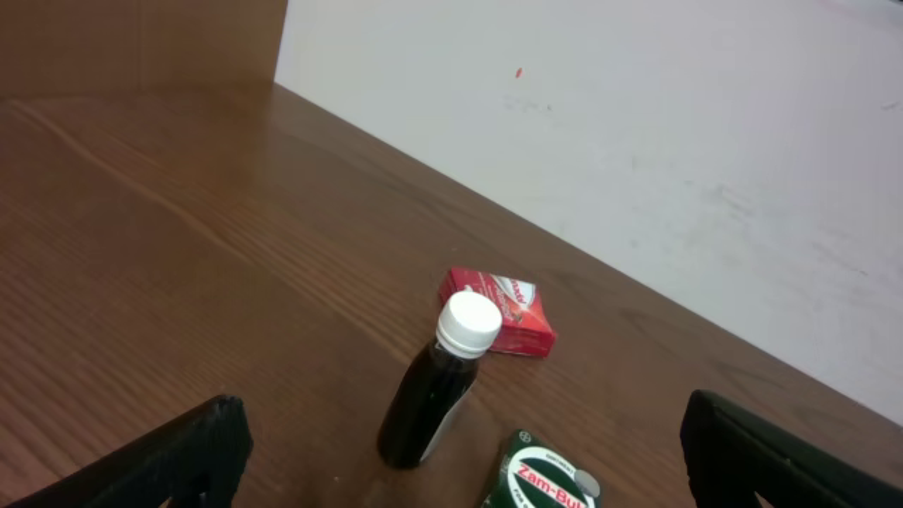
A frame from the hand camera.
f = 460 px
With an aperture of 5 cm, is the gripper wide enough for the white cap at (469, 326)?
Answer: Yes
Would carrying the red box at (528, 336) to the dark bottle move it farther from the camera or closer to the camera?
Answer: Closer
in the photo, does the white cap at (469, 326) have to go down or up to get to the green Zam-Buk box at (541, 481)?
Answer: Down
